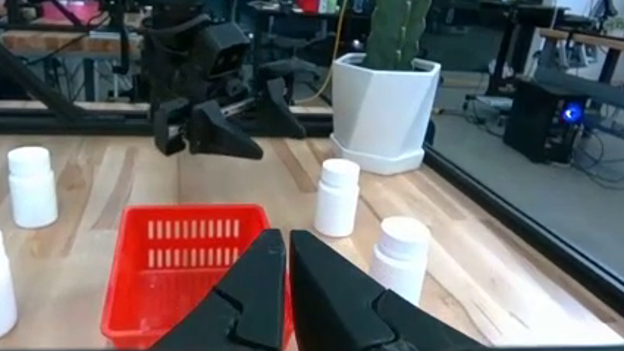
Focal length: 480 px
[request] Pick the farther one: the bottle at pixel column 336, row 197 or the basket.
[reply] bottle
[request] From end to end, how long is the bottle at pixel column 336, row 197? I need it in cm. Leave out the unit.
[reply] 7.6
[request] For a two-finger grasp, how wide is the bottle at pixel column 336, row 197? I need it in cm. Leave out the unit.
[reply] 3.8
